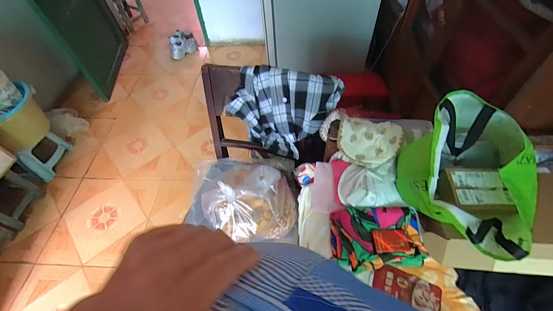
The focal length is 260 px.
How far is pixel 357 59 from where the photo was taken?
1.632 m

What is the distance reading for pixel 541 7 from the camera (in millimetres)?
658

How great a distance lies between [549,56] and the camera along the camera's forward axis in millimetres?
610

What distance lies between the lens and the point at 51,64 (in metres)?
1.738

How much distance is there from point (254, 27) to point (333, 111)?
169.3cm

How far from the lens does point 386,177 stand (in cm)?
74.1

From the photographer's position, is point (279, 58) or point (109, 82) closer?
point (279, 58)

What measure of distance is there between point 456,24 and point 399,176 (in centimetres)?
66.1

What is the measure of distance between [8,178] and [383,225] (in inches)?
63.09

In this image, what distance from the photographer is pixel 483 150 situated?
0.688 metres

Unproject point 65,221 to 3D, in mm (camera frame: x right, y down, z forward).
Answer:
(-1091, 341, 1364)

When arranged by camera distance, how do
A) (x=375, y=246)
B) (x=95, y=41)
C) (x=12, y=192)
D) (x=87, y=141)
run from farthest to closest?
(x=95, y=41) → (x=87, y=141) → (x=12, y=192) → (x=375, y=246)

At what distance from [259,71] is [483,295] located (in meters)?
0.828

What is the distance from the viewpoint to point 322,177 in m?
0.777

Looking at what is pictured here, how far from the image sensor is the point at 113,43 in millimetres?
2070

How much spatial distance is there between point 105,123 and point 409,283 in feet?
6.117

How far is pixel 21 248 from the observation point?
127.8 centimetres

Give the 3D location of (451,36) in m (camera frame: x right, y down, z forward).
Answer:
(0.658, -0.448, 0.993)

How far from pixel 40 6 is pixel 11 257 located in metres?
1.323

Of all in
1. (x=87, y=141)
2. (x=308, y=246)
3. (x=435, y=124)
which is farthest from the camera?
(x=87, y=141)

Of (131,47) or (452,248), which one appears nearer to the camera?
(452,248)

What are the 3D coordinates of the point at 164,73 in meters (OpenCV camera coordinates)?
(-0.862, -0.629, 2.034)

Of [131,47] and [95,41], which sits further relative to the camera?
[131,47]
